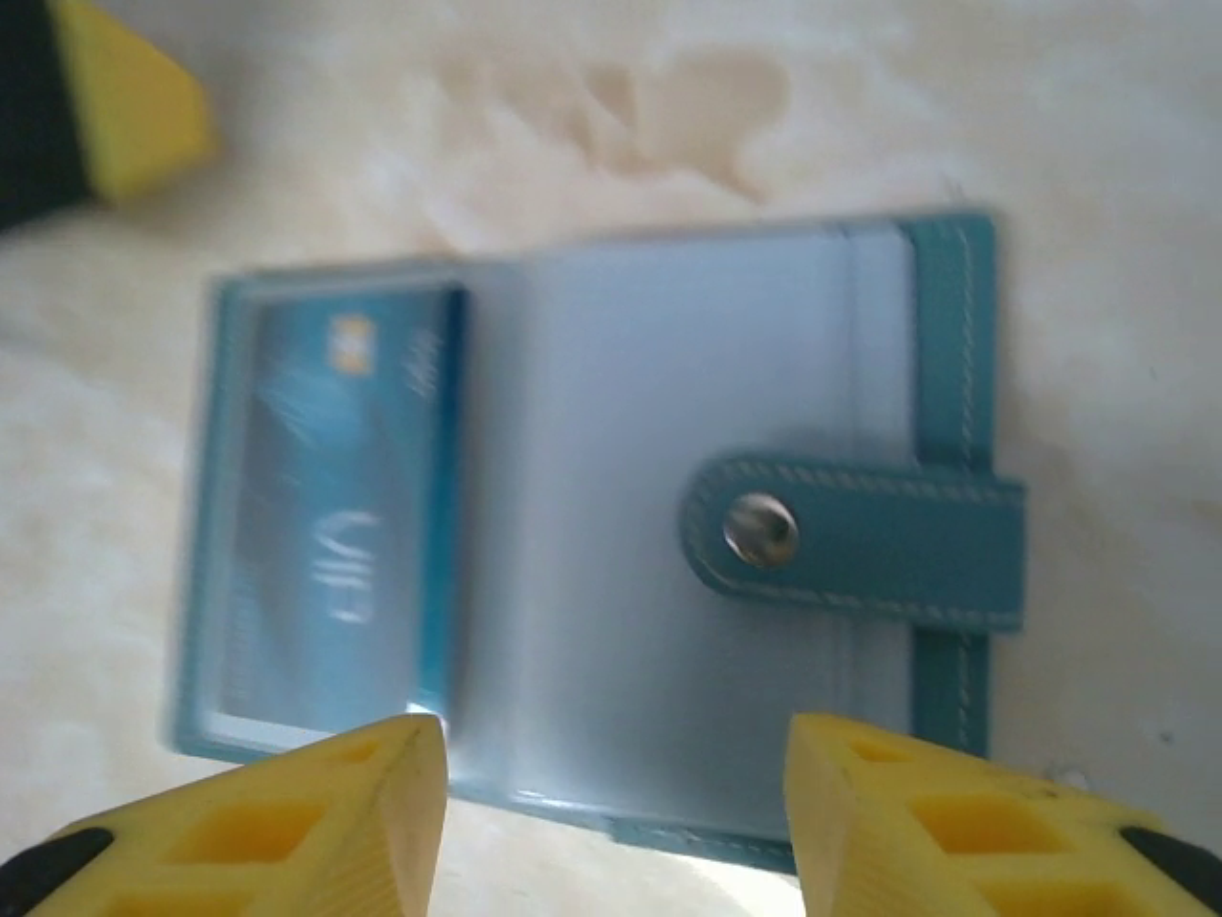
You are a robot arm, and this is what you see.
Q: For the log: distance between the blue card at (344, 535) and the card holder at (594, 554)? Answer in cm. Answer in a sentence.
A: The distance separating the blue card at (344, 535) and the card holder at (594, 554) is roughly 5.3 centimeters.
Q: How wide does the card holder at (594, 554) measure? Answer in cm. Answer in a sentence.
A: A gripper closing on the card holder at (594, 554) needs an opening of about 10.5 centimeters.
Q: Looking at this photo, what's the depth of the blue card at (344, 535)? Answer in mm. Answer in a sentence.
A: Looking through the camera, the blue card at (344, 535) is about 148 millimeters away.
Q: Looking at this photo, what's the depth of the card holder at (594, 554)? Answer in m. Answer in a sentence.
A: The card holder at (594, 554) is at a depth of 0.131 meters.
